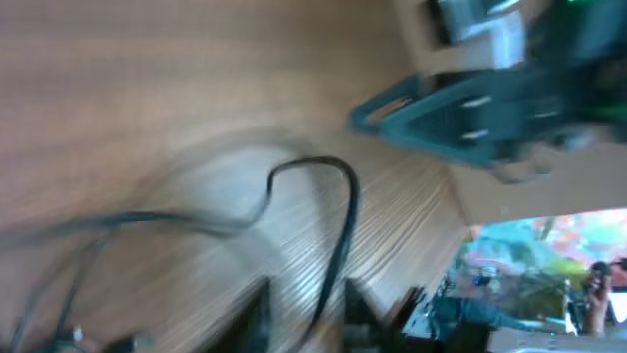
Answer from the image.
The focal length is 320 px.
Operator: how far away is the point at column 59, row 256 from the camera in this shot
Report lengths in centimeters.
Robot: 24.4 cm
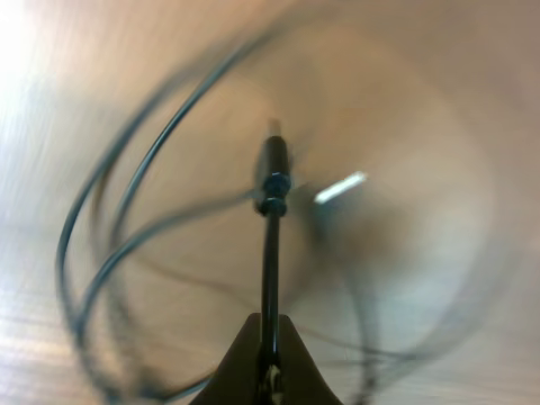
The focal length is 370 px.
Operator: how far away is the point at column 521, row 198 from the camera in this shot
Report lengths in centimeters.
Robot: 25.1 cm
